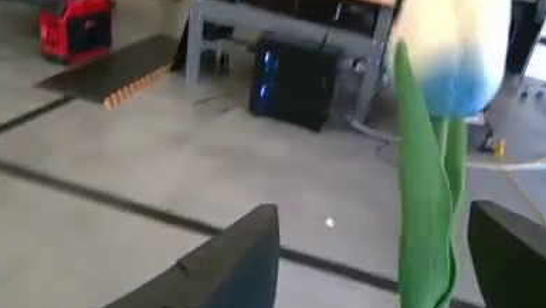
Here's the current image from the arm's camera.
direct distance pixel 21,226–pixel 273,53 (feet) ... 5.1
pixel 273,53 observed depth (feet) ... 8.8
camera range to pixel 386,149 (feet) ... 8.5
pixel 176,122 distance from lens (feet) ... 8.5
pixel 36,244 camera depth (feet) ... 5.4
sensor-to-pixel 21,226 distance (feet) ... 5.6
